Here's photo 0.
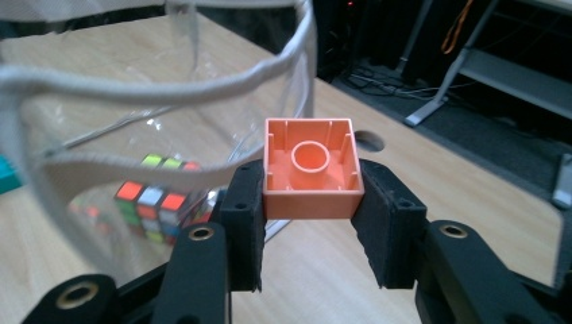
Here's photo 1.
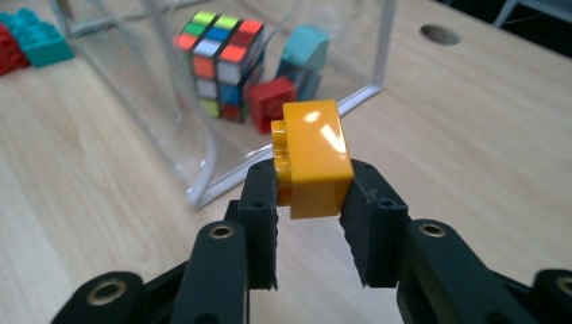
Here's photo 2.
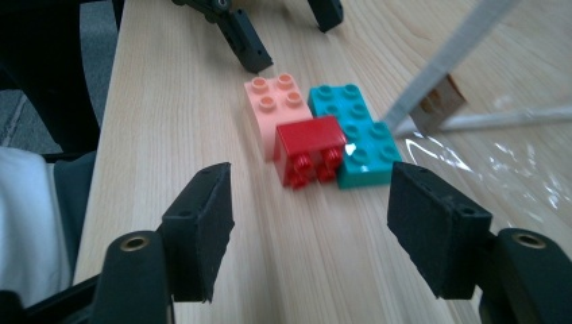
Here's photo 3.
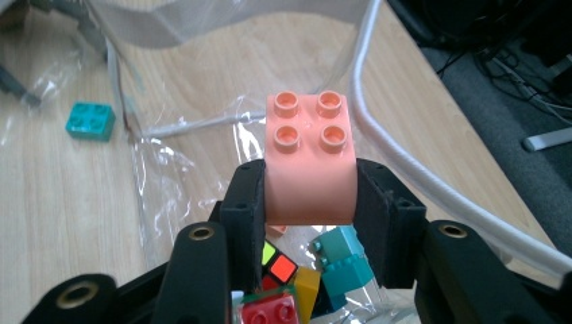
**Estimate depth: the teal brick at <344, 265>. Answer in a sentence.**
I'd estimate 253 millimeters.

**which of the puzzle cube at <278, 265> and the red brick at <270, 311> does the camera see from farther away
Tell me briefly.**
The puzzle cube, by depth.

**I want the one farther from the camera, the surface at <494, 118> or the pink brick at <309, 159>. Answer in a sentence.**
The surface at <494, 118> is deeper.

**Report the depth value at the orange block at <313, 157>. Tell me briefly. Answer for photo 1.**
Roughly 94 millimeters from the viewpoint.

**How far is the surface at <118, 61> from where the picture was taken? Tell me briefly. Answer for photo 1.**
Around 272 millimeters.

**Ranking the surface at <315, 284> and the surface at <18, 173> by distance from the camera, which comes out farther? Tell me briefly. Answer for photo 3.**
Looks like the surface at <18, 173>.

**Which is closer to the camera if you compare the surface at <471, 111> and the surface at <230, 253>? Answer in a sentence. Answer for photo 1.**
The surface at <230, 253> is closer to the camera.

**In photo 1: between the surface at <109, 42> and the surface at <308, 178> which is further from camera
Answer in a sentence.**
I think the surface at <109, 42>.

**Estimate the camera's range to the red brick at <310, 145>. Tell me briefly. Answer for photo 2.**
About 139 millimeters from the camera.

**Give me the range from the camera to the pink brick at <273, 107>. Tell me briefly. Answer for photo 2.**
Somewhere near 163 millimeters.

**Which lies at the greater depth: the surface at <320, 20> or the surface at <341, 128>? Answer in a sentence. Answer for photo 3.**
That's the surface at <320, 20>.

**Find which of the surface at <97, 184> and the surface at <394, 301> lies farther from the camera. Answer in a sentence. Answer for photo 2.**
The surface at <97, 184> is further.

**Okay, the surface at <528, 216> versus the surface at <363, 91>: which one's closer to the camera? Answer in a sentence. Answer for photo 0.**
It looks like the surface at <528, 216> is nearer.

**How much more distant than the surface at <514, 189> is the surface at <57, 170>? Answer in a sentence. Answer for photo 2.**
The surface at <57, 170> sits 66 millimeters further back.

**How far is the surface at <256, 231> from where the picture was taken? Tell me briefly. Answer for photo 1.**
Roughly 73 millimeters from the viewpoint.

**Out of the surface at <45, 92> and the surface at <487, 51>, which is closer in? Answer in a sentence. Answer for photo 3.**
The surface at <45, 92> is the nearer one.

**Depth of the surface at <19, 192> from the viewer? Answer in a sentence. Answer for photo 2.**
It's 201 millimeters away.

